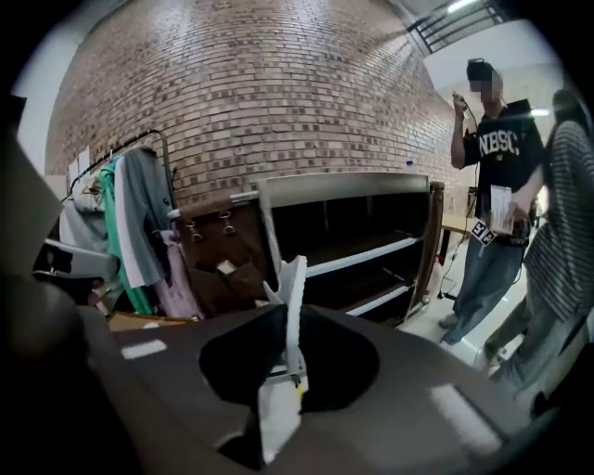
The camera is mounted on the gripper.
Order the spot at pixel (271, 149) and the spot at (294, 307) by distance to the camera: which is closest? The spot at (294, 307), I think.
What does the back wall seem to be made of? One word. Brick
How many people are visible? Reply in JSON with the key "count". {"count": 2}
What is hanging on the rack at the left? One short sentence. Clothes are hanging on the rack.
